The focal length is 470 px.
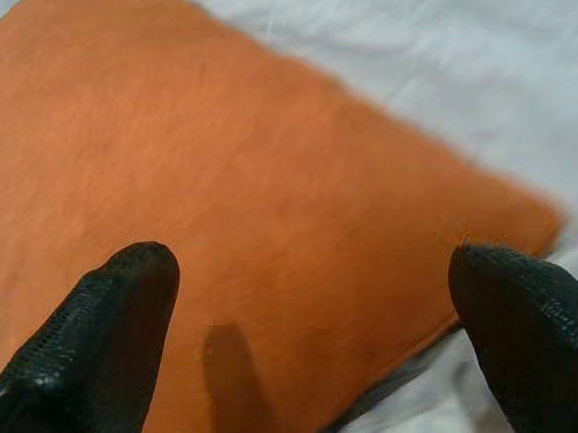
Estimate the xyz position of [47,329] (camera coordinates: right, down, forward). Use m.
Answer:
(-0.035, 0.016, 0.066)

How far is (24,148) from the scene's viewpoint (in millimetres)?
226

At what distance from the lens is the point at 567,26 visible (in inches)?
9.10

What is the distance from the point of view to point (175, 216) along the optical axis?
0.169 m

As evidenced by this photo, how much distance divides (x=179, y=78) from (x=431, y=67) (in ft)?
0.460

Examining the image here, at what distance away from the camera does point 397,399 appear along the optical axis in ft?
0.609

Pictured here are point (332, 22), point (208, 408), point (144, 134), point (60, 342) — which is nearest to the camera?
point (60, 342)

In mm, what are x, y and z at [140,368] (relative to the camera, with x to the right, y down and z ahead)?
(-26, 26, 79)

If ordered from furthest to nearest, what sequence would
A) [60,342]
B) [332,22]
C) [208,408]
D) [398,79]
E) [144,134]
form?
1. [332,22]
2. [398,79]
3. [144,134]
4. [208,408]
5. [60,342]

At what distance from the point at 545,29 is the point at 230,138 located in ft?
0.571

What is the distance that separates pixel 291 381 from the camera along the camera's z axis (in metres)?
0.140

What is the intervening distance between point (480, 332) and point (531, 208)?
3.89 inches

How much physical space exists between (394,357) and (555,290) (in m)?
0.082

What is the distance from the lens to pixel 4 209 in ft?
0.689

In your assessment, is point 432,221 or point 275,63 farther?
point 275,63

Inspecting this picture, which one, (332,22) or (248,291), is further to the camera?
(332,22)

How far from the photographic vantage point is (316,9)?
33.2 cm

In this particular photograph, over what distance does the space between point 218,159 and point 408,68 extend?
147 mm

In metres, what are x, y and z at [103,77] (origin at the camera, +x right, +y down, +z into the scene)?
(-0.092, -0.069, 0.229)

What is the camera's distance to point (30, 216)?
196 mm

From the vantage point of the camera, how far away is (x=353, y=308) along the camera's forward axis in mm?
145

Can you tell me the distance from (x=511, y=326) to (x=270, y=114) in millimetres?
129
